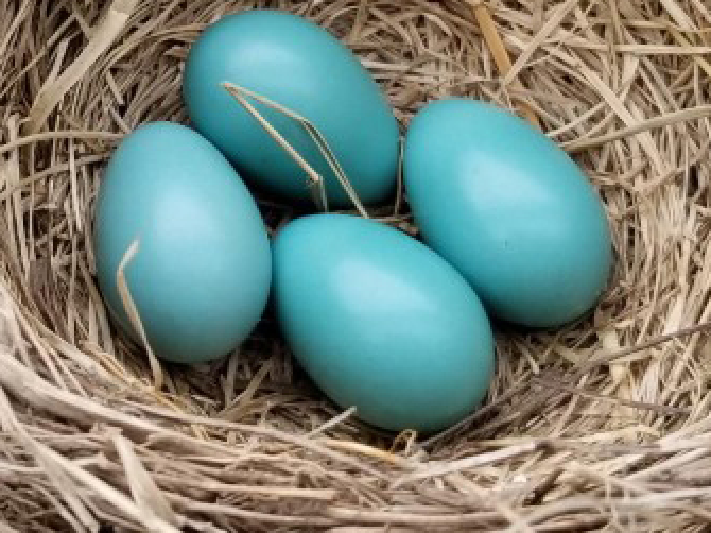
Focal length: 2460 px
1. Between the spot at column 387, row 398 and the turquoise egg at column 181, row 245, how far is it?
3.0 cm
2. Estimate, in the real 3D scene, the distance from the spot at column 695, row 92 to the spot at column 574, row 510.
6.9 cm
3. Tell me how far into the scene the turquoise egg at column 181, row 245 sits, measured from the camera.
28.0 cm
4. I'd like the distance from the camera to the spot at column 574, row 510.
25.3 cm
